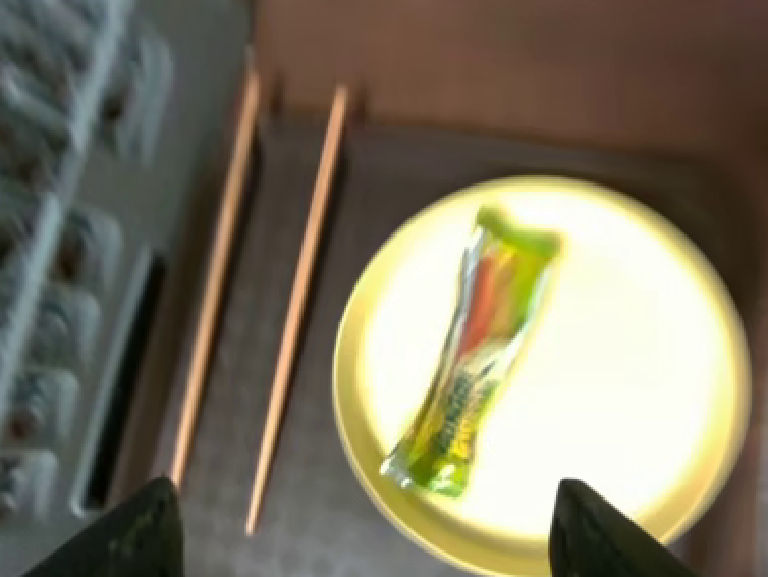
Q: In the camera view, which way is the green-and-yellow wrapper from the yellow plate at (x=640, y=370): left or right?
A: left
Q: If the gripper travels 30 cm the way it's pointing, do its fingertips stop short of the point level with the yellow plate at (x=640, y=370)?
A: No
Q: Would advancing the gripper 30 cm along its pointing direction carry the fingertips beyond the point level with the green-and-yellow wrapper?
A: Yes
